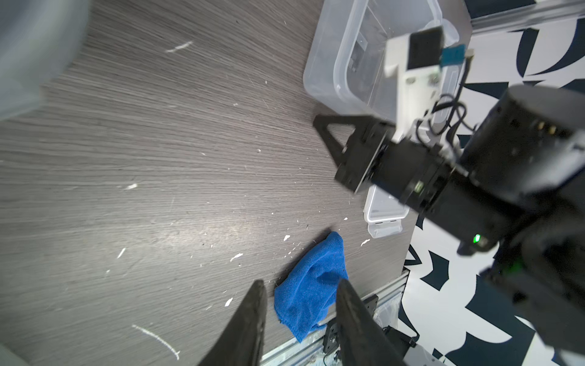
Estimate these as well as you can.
> Is the spot at pixel 173,258 less than 10 cm from the camera?
A) Yes
B) No
B
> Depth to the spot at pixel 151,322, please.
A) 95.2 cm
B) 20.8 cm
C) 9.7 cm
D) 44.5 cm
B
> how far away is the spot at pixel 164,286 from the camera in this shot
A) 30.6 cm
B) 20.7 cm
C) 14.0 cm
B
> What is the true 3D distance from the spot at pixel 164,286 to the spot at pixel 244,320?
A) 11.3 cm
B) 19.0 cm
B
> Of the two, the spot at pixel 510,34 and the spot at pixel 244,320, which one is farther back?
A) the spot at pixel 510,34
B) the spot at pixel 244,320
A
